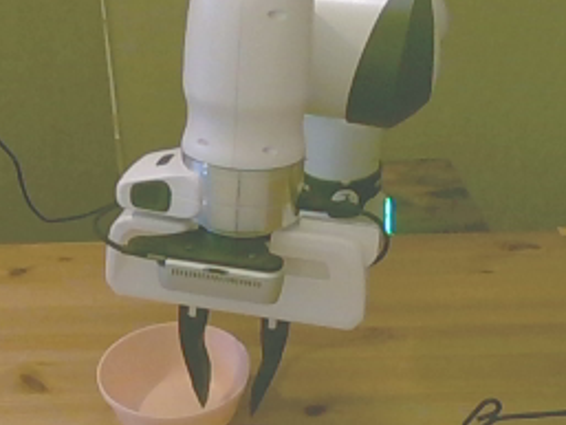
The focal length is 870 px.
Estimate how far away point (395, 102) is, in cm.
61.5
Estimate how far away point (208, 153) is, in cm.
57.8
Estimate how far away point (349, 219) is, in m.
0.615
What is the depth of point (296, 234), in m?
0.614
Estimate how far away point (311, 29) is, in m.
0.558
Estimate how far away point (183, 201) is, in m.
0.601
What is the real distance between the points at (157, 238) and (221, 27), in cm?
17.0
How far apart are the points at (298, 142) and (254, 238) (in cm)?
7.4
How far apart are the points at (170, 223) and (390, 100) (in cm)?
17.8
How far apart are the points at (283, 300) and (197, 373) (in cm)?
10.4
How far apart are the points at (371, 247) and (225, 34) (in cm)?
18.4
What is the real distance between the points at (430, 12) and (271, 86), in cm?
14.9
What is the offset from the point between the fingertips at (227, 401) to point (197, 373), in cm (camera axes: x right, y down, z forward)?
-2.5, -2.5, -1.9
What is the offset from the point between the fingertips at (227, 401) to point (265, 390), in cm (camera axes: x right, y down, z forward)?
2.9, -1.2, -2.7
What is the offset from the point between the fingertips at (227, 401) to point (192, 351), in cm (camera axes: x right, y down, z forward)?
-2.8, -4.3, -2.8
